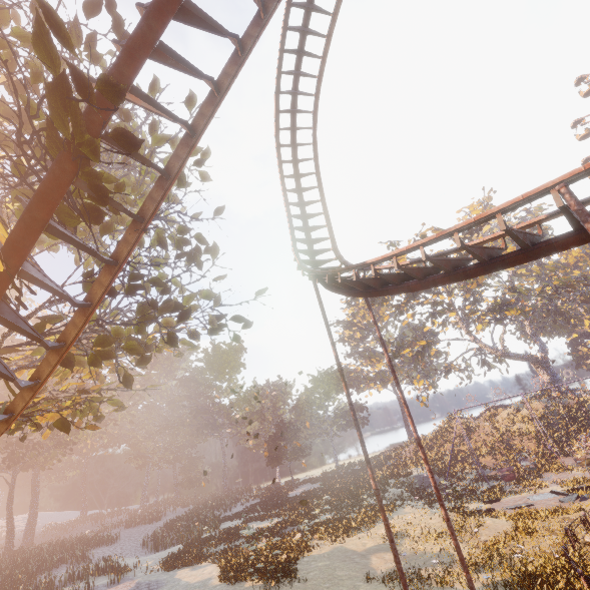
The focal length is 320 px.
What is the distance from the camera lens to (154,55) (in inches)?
222

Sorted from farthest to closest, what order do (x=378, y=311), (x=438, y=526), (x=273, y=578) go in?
1. (x=378, y=311)
2. (x=438, y=526)
3. (x=273, y=578)

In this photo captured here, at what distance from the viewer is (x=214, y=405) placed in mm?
52317

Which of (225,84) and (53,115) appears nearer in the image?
(53,115)

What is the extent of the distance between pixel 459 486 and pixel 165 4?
3677 centimetres

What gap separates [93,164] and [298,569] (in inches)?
781

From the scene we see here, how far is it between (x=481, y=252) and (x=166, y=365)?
7655 centimetres

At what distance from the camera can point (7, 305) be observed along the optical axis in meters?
5.68

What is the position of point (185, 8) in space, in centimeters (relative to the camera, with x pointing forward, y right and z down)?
(550, -189, -494)

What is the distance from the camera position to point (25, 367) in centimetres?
922

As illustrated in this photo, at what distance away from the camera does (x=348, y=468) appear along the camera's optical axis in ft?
176

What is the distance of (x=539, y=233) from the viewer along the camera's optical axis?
26.2 feet

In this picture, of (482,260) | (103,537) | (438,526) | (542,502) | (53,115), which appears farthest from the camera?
(103,537)

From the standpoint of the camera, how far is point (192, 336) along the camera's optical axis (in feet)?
43.3

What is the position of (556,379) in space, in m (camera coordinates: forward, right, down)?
(42.11, 33.42, 10.83)

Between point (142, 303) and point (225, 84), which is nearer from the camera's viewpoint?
point (225, 84)

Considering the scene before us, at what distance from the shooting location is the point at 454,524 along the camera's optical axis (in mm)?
17603

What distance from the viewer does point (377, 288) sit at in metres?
11.1

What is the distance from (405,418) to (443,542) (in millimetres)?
51934

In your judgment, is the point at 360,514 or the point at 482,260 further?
the point at 360,514

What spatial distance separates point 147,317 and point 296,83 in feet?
48.3

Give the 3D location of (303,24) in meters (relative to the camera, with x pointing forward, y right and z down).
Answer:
(15.03, 0.34, -12.60)

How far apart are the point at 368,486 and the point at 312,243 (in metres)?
24.9
